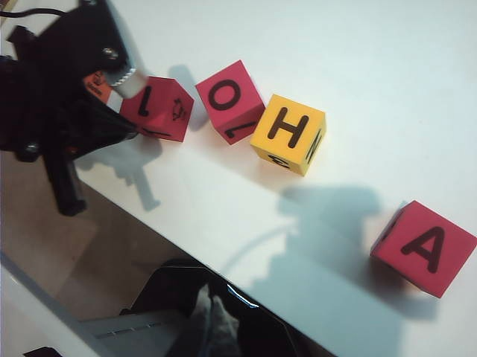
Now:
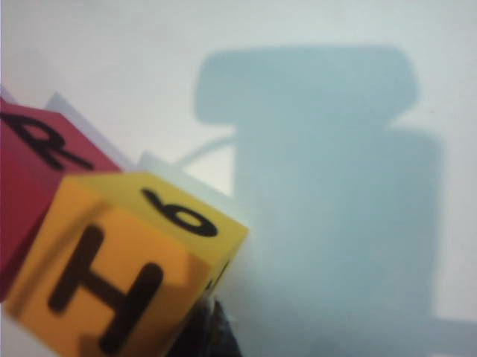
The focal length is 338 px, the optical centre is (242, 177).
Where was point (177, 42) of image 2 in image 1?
[299, 59]
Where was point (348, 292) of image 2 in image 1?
[362, 154]
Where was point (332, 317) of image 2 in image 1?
[355, 164]
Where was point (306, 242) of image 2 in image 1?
[346, 135]
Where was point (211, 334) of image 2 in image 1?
on the gripper
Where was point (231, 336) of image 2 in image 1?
on the gripper
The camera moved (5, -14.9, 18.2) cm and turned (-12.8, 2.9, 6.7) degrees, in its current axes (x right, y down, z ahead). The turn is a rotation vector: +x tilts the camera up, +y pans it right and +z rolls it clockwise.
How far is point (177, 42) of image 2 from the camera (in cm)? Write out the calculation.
Match in image 1: (299, 59)
Lens distortion: small
Corrected for the turn = (299, 59) rotated by (12.8, -2.9, -6.7) degrees = (267, -39)
Disparity in x = 267 - 177 = 90 px
Pixels from centre = 267 - 242 = 25 px
Depth = (focal length * move right - pixels from centre * move ahead) / disparity = (338 * 5 - 25 * 18.2) / 90 = (1690 - 455) / 90 = 1235 / 90 = 13.7 cm
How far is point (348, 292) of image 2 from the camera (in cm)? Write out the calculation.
Match in image 1: (362, 154)
Lens distortion: small
Corrected for the turn = (362, 154) rotated by (12.8, -2.9, -6.7) degrees = (340, 63)
Disparity in y = 63 - 292 = -229 px
Pixels from centre = 63 - 177 = -114 px
Depth = (focal length * move down - pixels from centre * move ahead) / disparity = (338 * (-14.9) - (-114) * 18.2) / (-229) = (-5036.2 - (-2074.8)) / (-229) = -2961.4 / (-229) = 12.9 cm
